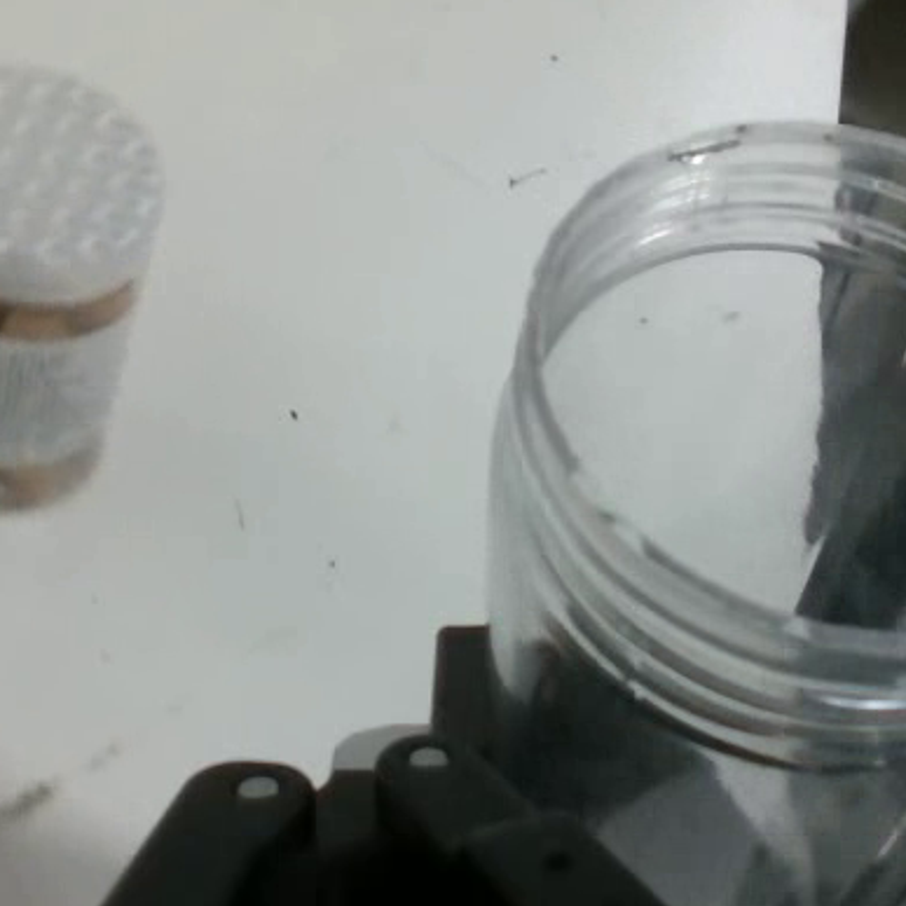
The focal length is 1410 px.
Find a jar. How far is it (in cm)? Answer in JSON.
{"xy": [26, 183], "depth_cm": 34.9}
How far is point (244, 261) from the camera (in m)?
0.52
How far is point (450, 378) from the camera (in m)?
0.52
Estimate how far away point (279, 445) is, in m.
0.48
